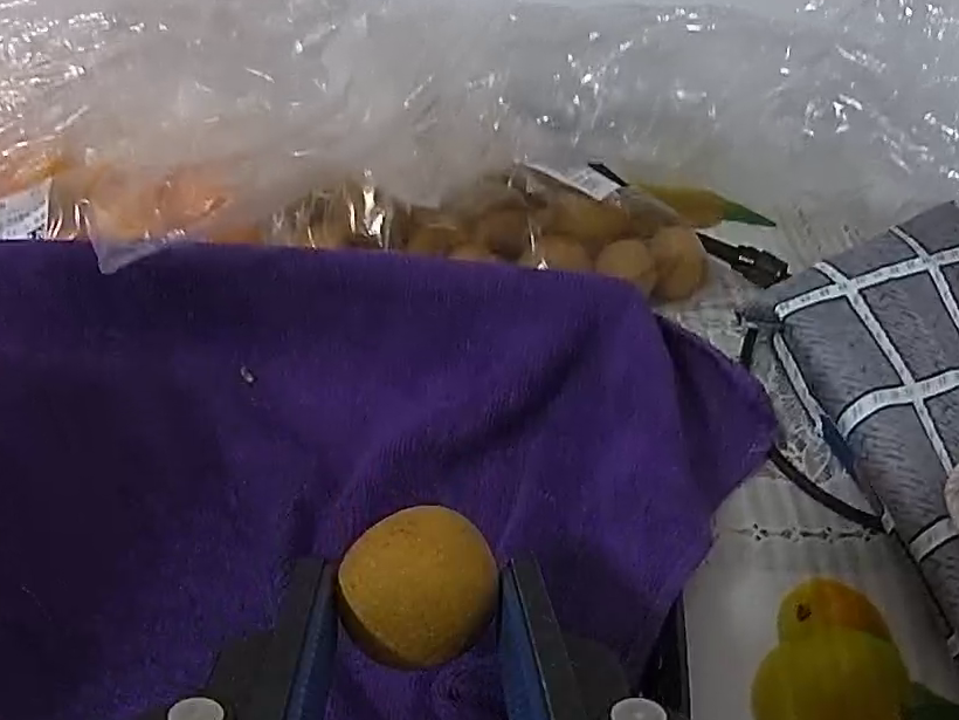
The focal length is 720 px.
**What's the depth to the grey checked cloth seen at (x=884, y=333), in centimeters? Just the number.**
19.0

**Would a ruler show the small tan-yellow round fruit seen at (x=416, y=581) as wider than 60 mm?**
No

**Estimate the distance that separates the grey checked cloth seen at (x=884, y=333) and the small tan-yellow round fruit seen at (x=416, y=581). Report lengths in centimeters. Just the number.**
17.5

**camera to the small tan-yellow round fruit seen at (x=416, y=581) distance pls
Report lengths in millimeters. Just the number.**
108

